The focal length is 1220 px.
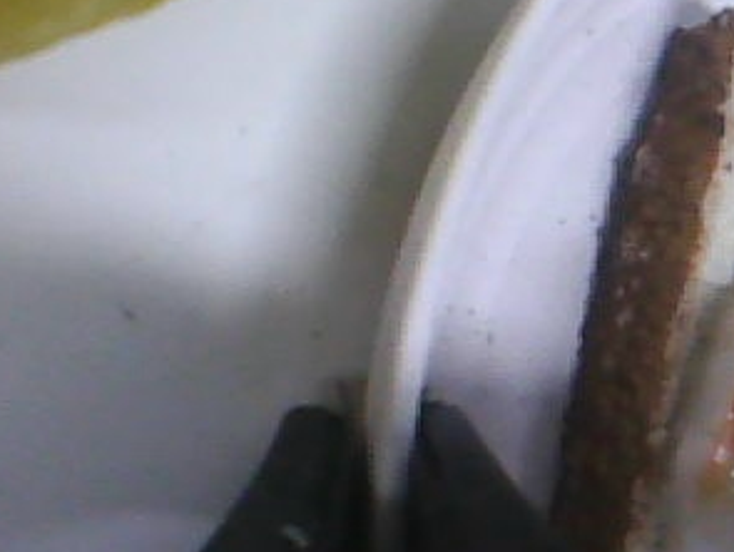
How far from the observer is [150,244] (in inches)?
4.94

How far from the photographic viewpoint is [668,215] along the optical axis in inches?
5.87

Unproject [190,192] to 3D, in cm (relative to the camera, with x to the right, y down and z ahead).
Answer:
(-1.9, -0.9, 12.8)

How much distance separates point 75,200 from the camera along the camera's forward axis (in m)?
0.12

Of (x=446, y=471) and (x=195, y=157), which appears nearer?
(x=446, y=471)

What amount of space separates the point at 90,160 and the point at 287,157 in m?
0.02

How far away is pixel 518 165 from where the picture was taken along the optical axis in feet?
0.49

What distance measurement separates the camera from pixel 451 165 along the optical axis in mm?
122

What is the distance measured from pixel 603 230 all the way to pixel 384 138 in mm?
33

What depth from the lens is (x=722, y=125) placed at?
14.9 cm

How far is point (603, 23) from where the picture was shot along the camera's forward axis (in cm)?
15.7

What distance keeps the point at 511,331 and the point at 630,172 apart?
1.12 inches

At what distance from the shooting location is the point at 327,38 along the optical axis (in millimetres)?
140

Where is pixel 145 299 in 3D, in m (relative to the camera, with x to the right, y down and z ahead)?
(-0.023, 0.002, 0.125)

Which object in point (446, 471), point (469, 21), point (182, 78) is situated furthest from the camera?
point (469, 21)

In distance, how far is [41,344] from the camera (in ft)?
0.39

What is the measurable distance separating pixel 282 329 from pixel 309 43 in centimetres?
3.3

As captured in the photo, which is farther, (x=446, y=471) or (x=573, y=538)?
(x=573, y=538)

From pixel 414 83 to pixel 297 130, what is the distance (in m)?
0.02

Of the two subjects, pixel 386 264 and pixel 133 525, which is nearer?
pixel 133 525

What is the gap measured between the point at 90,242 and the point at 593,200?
67 mm

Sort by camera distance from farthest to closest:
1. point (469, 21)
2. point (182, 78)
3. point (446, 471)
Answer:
point (469, 21), point (182, 78), point (446, 471)

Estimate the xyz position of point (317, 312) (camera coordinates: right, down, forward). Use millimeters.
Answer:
(-6, 4, 138)
